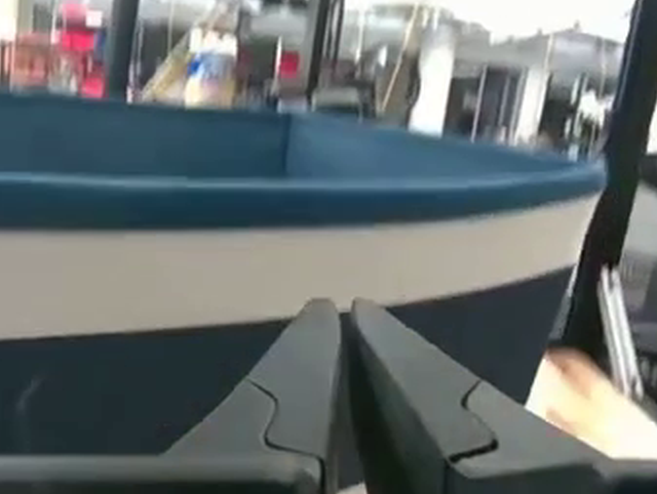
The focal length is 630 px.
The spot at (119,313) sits 0.130 metres from the camera.
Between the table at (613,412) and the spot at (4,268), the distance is 0.659 metres.
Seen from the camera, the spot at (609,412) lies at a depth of 0.653 metres.
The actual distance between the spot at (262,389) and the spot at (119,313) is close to 0.068 metres.
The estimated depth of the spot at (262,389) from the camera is 0.072 metres.
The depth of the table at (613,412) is 0.655 metres.
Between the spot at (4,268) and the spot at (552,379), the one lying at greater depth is the spot at (552,379).
